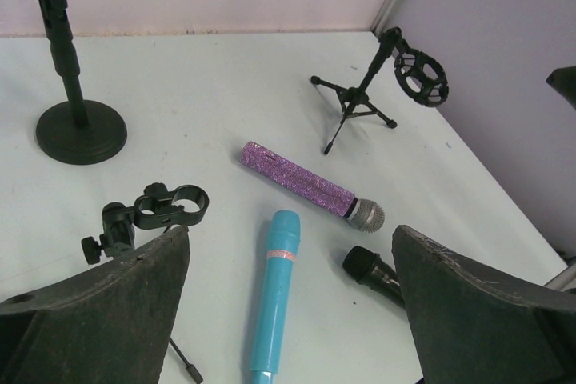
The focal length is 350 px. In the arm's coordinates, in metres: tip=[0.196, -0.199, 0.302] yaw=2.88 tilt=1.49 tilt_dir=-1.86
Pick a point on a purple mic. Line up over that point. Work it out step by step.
Purple mic: at (361, 211)
Spot straight below the gripper: (214, 356)
Gap right in the picture ~ 0.185 m
Gap up in the picture ~ 0.198 m
Picture right, in the arm's axes = (cos(yaw), sin(yaw)) = (cos(2.88), sin(2.88)) = (-0.966, 0.259)
Picture up, in the arm's axes = (-sin(yaw), cos(yaw)) = (-0.259, -0.966)
Move = gap right * picture right + gap up * picture up = 0.185 * (-0.966, 0.259) + 0.198 * (-0.259, -0.966) = (-0.230, -0.143) m
Goal = tip + move = (0.196, -0.199) + (-0.230, -0.143) = (-0.034, -0.342) m
Length of the move = sqrt((-0.230)**2 + (-0.143)**2) = 0.271 m
Lined up before the move (within 0.02 m)? 0.271 >= 0.02, so no
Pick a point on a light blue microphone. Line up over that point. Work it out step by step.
Light blue microphone: at (283, 231)
Spot straight below the gripper: (214, 356)
Gap right in the picture ~ 0.067 m
Gap up in the picture ~ 0.145 m
Picture right, in the arm's axes = (cos(yaw), sin(yaw)) = (cos(2.88), sin(2.88)) = (-0.966, 0.259)
Picture up, in the arm's axes = (-sin(yaw), cos(yaw)) = (-0.259, -0.966)
Move = gap right * picture right + gap up * picture up = 0.067 * (-0.966, 0.259) + 0.145 * (-0.259, -0.966) = (-0.102, -0.123) m
Goal = tip + move = (0.196, -0.199) + (-0.102, -0.123) = (0.094, -0.322) m
Length of the move = sqrt((-0.102)**2 + (-0.123)**2) = 0.160 m
Lined up before the move (within 0.02 m)? 0.160 >= 0.02, so no
